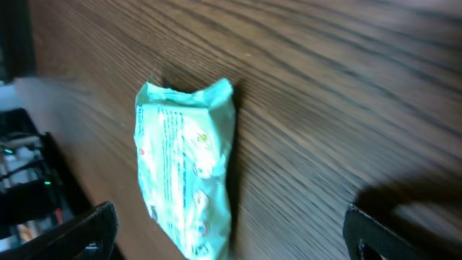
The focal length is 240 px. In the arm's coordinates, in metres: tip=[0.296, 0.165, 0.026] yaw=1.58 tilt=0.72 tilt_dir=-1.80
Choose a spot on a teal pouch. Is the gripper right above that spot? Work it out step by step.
Teal pouch: pixel (185, 121)
Where the gripper would land: (273, 182)
Error right in the image ~ -0.042 m
Error up in the image ~ 0.029 m
Image right, in the arm's axes = (cos(yaw), sin(yaw)) = (cos(1.58), sin(1.58)) = (-0.009, 1.000)
Image up, in the arm's axes = (-sin(yaw), cos(yaw)) = (-1.000, -0.009)
Move = error right * image right + error up * image up = -0.042 * (-0.009, 1.000) + 0.029 * (-1.000, -0.009) = (-0.029, -0.042) m
New position = tip + move = (0.296, 0.165) + (-0.029, -0.042) = (0.267, 0.123) m
Distance to move = sqrt((-0.029)**2 + (-0.042)**2) = 0.051 m
Lined up (within 0.02 m)? 0.051 >= 0.02, so no
